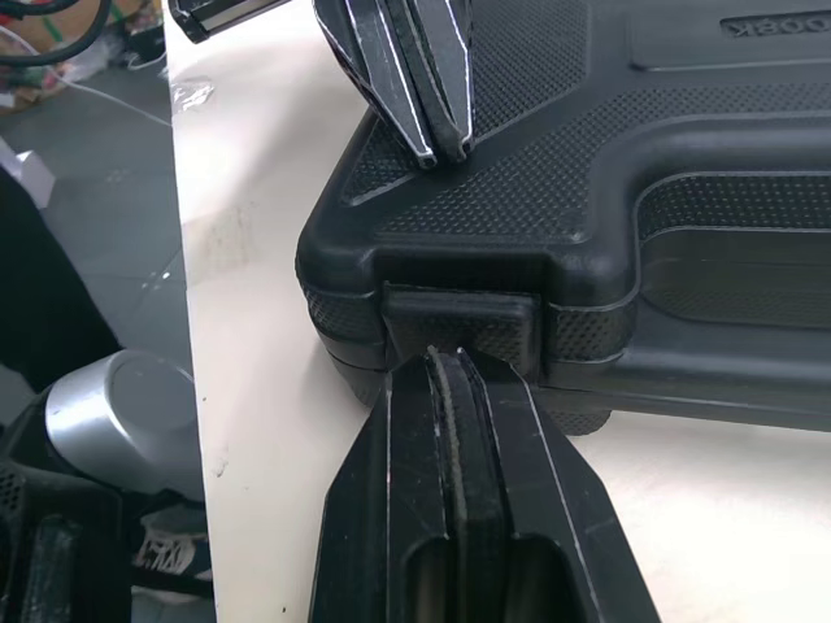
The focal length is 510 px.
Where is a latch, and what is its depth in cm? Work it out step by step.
Pixel: (458, 308)
Edge pixels: (386, 325), (539, 337)
Span in pixels = sqrt((539 - 386)^2 + (337 - 325)^2) = 153 px
Actual span ≈ 3.0 cm
Distance from the camera = focal length * actual span / span in pixels = 510 * 3.0 / 153 = 10.0 cm
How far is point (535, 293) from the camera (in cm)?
9.2
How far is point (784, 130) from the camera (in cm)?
10.0
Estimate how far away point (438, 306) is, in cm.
9.6
